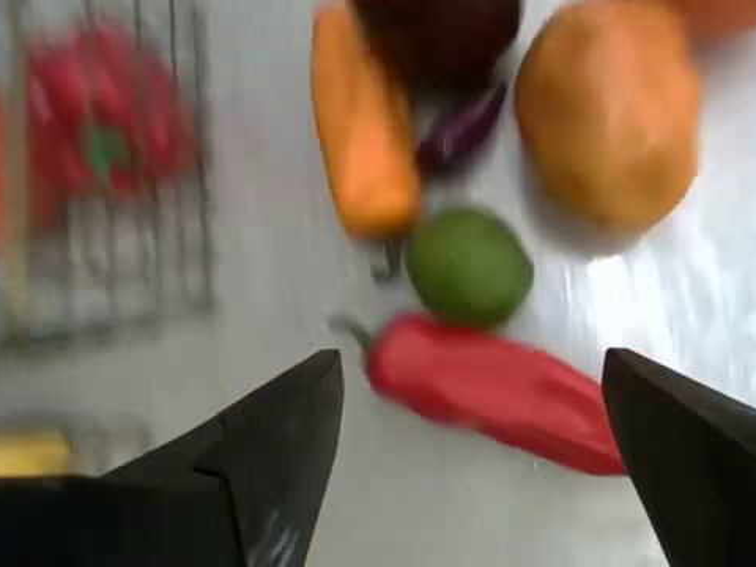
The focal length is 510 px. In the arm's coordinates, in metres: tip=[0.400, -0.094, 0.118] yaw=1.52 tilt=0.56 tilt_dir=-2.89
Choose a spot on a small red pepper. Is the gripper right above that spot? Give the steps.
Small red pepper: at (485, 385)
Where the gripper would land: (501, 376)
Offset right in the image ≈ -0.007 m
Offset up in the image ≈ -0.003 m
Image right, in the arm's axes = (cos(yaw), sin(yaw)) = (cos(1.52), sin(1.52)) = (0.051, 0.999)
Image up, in the arm's axes = (-sin(yaw), cos(yaw)) = (-0.999, 0.051)
Move = offset right × image right + offset up × image up = -0.007 × (0.051, 0.999) + (-0.003) × (-0.999, 0.051) = (0.003, -0.007) m
Target = tip + move = (0.400, -0.094) + (0.003, -0.007) = (0.403, -0.101) m
Length of the move = √(0.003² + (-0.007)²) = 0.008 m
Lined up (within 0.02 m)? 0.008 < 0.02, so yes
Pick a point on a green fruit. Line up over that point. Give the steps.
Green fruit: at (468, 259)
Where the gripper would land: (501, 376)
Offset right in the image ≈ -0.011 m
Offset up in the image ≈ 0.044 m
Image right, in the arm's axes = (cos(yaw), sin(yaw)) = (cos(1.52), sin(1.52)) = (0.051, 0.999)
Image up, in the arm's axes = (-sin(yaw), cos(yaw)) = (-0.999, 0.051)
Move = offset right × image right + offset up × image up = -0.011 × (0.051, 0.999) + 0.044 × (-0.999, 0.051) = (-0.045, -0.009) m
Target = tip + move = (0.400, -0.094) + (-0.045, -0.009) = (0.355, -0.103) m
Length of the move = √((-0.045)² + (-0.009)²) = 0.046 m
Lined up to begin with (within 0.02 m)? 0.046 ≥ 0.02, so no
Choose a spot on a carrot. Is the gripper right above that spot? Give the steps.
Carrot: at (359, 96)
Where the gripper would land: (501, 376)
Offset right in the image ≈ -0.058 m
Offset up in the image ≈ 0.121 m
Image right, in the arm's axes = (cos(yaw), sin(yaw)) = (cos(1.52), sin(1.52)) = (0.051, 0.999)
Image up, in the arm's axes = (-sin(yaw), cos(yaw)) = (-0.999, 0.051)
Move = offset right × image right + offset up × image up = -0.058 × (0.051, 0.999) + 0.121 × (-0.999, 0.051) = (-0.124, -0.052) m
Target = tip + move = (0.400, -0.094) + (-0.124, -0.052) = (0.276, -0.146) m
Length of the move = √((-0.124)² + (-0.052)²) = 0.134 m
Lined up (within 0.02 m)? 0.134 ≥ 0.02, so no
